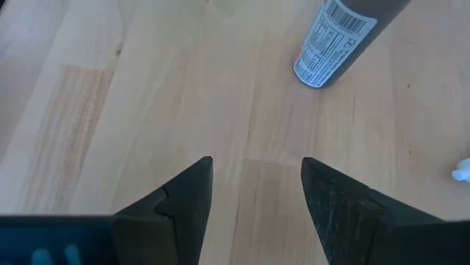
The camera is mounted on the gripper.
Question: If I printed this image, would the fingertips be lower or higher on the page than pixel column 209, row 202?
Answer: In the image, the fingertips appear higher than pixel column 209, row 202.

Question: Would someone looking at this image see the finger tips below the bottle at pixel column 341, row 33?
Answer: Yes.

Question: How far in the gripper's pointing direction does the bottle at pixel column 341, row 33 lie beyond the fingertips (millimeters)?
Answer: Looks like 28 millimeters.

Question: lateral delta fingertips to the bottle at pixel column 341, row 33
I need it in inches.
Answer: Maybe 1.7 inches right.

